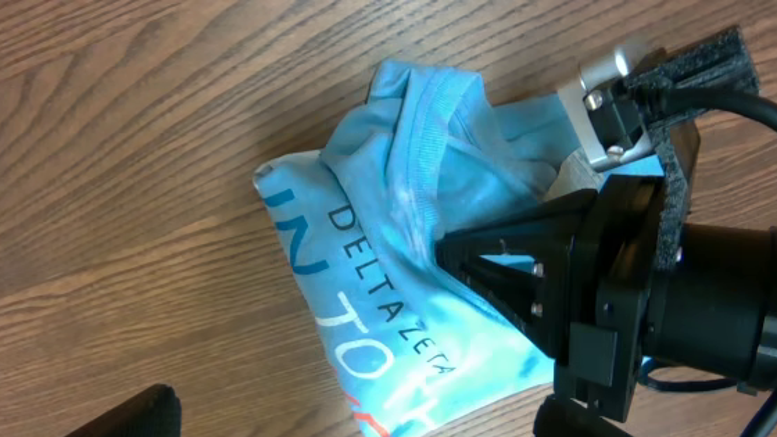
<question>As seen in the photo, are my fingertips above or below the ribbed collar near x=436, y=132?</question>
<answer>below</answer>
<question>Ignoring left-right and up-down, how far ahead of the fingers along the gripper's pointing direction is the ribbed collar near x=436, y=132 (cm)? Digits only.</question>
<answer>17.5</answer>
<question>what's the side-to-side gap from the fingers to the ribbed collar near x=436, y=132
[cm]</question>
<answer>4.1 right</answer>
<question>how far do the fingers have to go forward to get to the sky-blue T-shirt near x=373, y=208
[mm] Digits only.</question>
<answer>155</answer>
